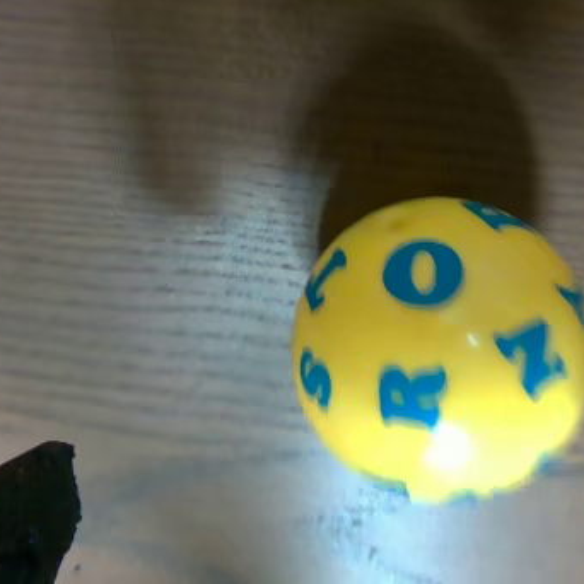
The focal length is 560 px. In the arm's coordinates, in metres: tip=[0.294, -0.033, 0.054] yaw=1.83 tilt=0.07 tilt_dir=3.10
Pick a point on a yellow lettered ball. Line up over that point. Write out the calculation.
Yellow lettered ball: pixel (444, 350)
Going straight down, the gripper lands at: (327, 431)
Gap right in the image ≈ 0.019 m
Gap up in the image ≈ 0.021 m
Image right, in the arm's axes = (cos(yaw), sin(yaw)) = (cos(1.83), sin(1.83)) = (-0.256, 0.967)
Image up, in the arm's axes = (-sin(yaw), cos(yaw)) = (-0.967, -0.256)
Move = gap right × image right + gap up × image up = 0.019 × (-0.256, 0.967) + 0.021 × (-0.967, -0.256) = (-0.025, 0.013) m
Goal = tip + move = (0.294, -0.033) + (-0.025, 0.013) = (0.269, -0.020) m
Distance to move = √((-0.025)² + 0.013²) = 0.028 m
Lined up before the move (within 0.02 m)? 0.028 ≥ 0.02, so no
